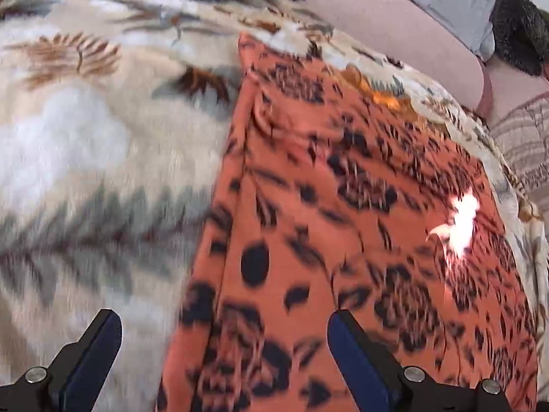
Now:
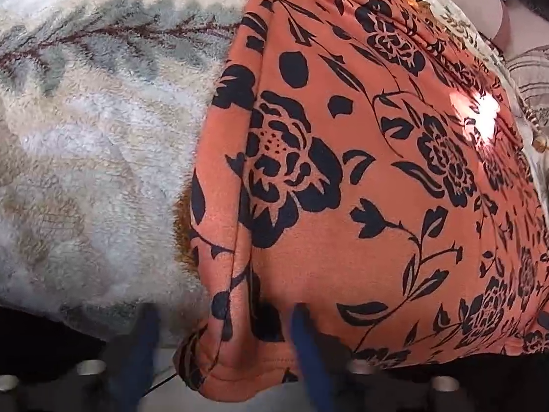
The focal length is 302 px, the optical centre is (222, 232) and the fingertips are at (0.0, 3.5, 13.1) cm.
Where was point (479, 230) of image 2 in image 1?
[438, 365]
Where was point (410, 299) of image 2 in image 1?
out of view
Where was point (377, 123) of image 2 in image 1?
[333, 300]
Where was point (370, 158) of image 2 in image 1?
[320, 342]
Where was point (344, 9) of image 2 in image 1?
[315, 158]
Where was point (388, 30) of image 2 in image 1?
[360, 172]
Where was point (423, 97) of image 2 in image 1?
[391, 241]
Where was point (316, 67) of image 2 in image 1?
[278, 254]
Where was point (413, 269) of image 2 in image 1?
out of view
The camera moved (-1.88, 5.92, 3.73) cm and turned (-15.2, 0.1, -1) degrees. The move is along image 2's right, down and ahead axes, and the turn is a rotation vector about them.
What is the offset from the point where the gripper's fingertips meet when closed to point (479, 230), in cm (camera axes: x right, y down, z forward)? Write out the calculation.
In image 1: (438, 365)
Lens distortion: too large to triangulate
Depth ≈ 16.4 cm
Right of the camera ≈ 19.1 cm
Down from the camera ≈ -0.1 cm
Offset = (right, down, depth) - fingertips = (19.1, -0.1, 16.4) - (0.0, 3.5, 13.1) = (19.1, -3.6, 3.3) cm
If I closed now, would that point be between the fingertips? no
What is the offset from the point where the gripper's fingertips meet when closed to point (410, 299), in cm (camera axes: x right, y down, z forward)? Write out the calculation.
In image 1: out of view, so can't triangulate
Depth ≈ 14.2 cm
Right of the camera ≈ 10.5 cm
Down from the camera ≈ 3.7 cm
Offset = (right, down, depth) - fingertips = (10.5, 3.7, 14.2) - (0.0, 3.5, 13.1) = (10.5, 0.2, 1.1) cm
If I closed now, would that point be between the fingertips? no
